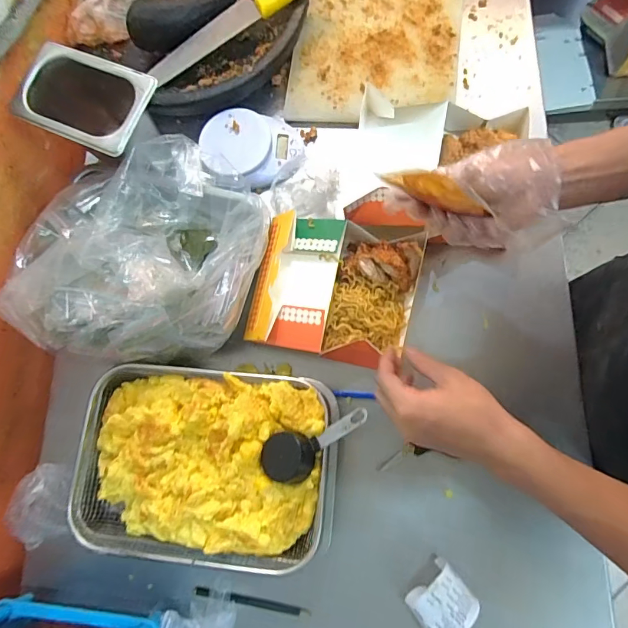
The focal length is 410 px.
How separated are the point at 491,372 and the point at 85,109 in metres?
0.68

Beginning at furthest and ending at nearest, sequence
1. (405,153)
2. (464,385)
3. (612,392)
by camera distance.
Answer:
1. (405,153)
2. (612,392)
3. (464,385)

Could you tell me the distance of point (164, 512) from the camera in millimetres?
457

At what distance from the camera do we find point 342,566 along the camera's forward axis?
1.628ft

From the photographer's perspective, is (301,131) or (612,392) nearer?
(612,392)

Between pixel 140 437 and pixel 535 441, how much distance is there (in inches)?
16.18

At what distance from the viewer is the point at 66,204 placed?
544 millimetres

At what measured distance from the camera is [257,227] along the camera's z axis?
20.12 inches

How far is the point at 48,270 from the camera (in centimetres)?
51.0

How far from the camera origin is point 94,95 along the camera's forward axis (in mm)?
604

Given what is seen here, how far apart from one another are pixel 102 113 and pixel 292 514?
0.62 m

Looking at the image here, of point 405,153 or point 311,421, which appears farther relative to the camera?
point 405,153

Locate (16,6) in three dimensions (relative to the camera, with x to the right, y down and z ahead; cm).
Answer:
(-39.2, -40.4, 54.1)

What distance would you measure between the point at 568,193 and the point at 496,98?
1.048 feet

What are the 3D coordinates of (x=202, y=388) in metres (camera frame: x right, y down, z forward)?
(-0.133, 0.089, 0.490)

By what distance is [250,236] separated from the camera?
1.654ft

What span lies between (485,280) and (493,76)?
31.6 centimetres

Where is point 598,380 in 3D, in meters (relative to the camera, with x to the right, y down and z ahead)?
(0.311, 0.072, 0.457)

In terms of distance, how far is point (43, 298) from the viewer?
1.637 ft

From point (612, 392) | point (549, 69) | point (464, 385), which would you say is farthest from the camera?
point (549, 69)

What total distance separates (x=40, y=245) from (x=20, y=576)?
45.7 centimetres

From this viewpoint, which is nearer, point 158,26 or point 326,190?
point 326,190

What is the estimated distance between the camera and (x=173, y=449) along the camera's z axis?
478 millimetres
